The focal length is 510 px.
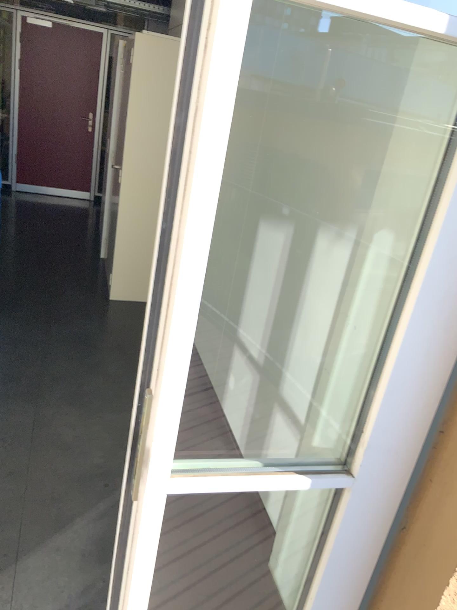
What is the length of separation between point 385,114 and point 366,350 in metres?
0.67

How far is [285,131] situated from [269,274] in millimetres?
610

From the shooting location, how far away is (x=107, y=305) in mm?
3928

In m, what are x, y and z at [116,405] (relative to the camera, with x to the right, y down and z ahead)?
(-0.60, 0.54, 2.71)

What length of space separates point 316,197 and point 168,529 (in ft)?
4.24

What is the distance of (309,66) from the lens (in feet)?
6.59

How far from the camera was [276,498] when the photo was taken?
1.65 m

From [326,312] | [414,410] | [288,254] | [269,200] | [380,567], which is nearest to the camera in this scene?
[414,410]

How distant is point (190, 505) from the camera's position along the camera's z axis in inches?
72.3

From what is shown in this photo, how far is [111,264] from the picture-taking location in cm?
407

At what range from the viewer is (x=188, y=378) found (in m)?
2.66

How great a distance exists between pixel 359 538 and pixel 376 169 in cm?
99

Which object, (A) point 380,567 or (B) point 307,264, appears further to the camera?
(B) point 307,264

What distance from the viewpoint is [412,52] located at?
4.48 ft

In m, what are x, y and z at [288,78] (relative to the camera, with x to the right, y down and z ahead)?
(0.25, -0.96, 2.19)

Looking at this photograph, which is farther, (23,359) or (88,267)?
(88,267)

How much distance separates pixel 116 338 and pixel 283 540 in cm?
202

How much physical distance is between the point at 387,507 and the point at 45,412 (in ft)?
6.34

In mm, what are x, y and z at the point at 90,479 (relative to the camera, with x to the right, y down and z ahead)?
(-595, 751, 2182)

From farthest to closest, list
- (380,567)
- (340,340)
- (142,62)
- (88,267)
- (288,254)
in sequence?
(88,267) → (142,62) → (288,254) → (340,340) → (380,567)

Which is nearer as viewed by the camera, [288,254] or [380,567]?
[380,567]

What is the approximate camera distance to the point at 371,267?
1422 millimetres

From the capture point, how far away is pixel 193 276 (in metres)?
0.75
